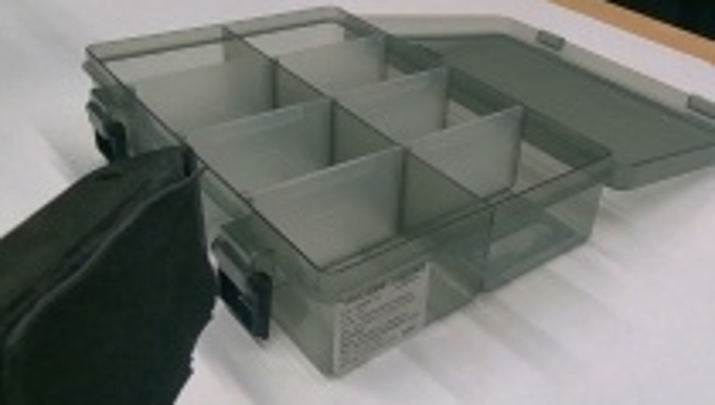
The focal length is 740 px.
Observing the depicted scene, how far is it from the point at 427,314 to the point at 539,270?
5.6 centimetres

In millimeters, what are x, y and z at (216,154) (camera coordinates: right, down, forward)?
(-50, -18, 283)

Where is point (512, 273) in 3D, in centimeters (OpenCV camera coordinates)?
(5.7, 2.6, 26.6)

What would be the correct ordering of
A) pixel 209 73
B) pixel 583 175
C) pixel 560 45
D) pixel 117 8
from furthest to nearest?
1. pixel 117 8
2. pixel 560 45
3. pixel 209 73
4. pixel 583 175

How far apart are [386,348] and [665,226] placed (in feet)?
0.458

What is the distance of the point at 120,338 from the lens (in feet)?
0.227

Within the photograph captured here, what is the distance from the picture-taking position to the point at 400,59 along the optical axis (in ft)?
1.187

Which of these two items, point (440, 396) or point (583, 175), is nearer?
point (440, 396)

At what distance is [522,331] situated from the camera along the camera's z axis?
248 mm

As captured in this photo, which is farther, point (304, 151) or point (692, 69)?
point (692, 69)

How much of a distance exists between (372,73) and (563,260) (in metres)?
0.145

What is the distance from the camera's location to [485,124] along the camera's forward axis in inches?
11.37

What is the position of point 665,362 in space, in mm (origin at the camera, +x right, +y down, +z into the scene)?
(101, 53, 236)

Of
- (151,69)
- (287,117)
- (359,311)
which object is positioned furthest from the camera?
(151,69)

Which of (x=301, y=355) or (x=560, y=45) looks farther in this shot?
(x=560, y=45)

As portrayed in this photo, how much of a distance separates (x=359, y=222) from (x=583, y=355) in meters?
0.091

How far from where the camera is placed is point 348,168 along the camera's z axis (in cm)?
25.8

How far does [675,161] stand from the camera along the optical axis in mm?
309

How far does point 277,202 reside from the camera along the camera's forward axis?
9.70 inches

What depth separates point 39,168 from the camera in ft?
1.082

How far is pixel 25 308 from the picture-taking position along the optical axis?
0.190 ft

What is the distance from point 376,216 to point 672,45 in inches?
13.99

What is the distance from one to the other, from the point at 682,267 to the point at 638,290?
27mm
